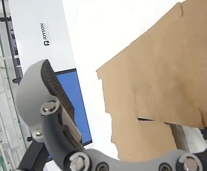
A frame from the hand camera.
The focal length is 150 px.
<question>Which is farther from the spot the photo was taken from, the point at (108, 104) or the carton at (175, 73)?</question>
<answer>point at (108, 104)</answer>
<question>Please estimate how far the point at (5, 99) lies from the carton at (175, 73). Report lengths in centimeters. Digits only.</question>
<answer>538.3</answer>
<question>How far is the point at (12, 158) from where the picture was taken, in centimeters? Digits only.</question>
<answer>476.0</answer>
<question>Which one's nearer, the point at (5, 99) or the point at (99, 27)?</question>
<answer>point at (99, 27)</answer>
